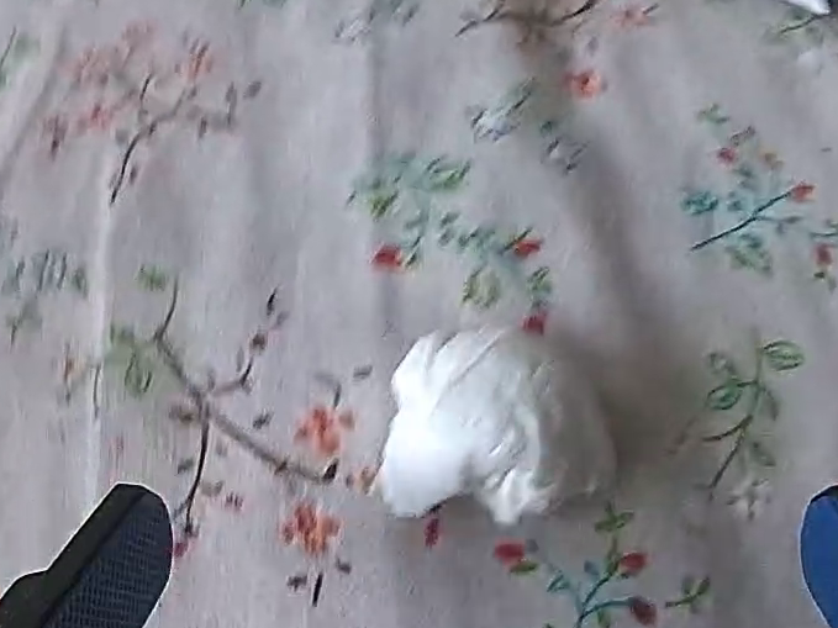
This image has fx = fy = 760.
1. What's the distance to the floral tablecloth seen at (269, 135) from the camera position (cm)? Answer in a sentence.
I'd say 17.4 centimeters.
